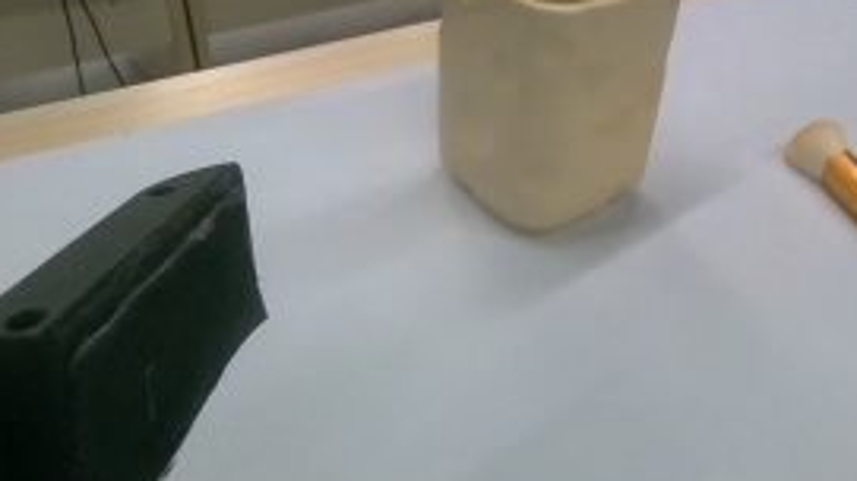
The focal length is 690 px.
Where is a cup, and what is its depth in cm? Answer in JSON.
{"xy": [554, 58], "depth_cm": 25.3}
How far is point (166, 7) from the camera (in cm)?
136.6
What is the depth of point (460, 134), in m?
0.307
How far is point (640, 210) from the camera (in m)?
0.328
